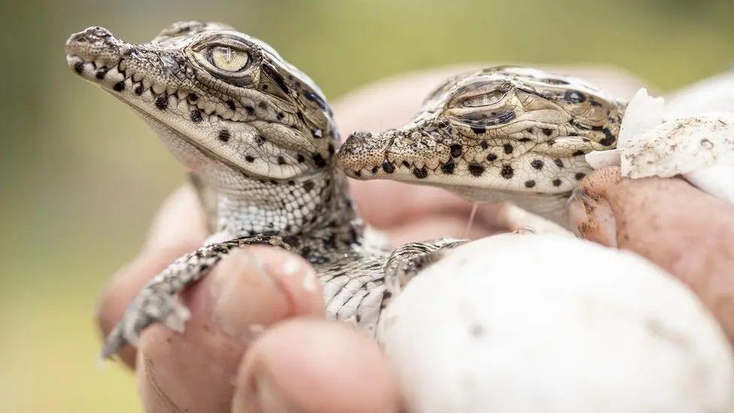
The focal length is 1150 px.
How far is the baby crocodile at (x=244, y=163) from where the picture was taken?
16.5 centimeters.
